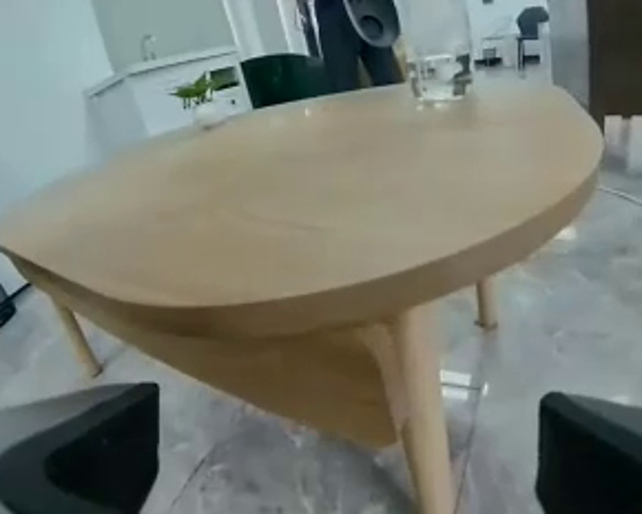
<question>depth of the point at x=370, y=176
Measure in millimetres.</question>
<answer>~162 millimetres.</answer>
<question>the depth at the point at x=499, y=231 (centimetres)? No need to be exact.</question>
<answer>~10 centimetres.</answer>
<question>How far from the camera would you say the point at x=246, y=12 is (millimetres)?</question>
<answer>~2855 millimetres.</answer>
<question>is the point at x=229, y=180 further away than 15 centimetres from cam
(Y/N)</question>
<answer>Y.</answer>
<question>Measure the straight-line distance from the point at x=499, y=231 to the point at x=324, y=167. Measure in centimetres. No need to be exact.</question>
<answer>~12 centimetres.</answer>
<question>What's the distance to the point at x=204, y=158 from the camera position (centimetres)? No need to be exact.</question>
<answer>~32 centimetres.</answer>
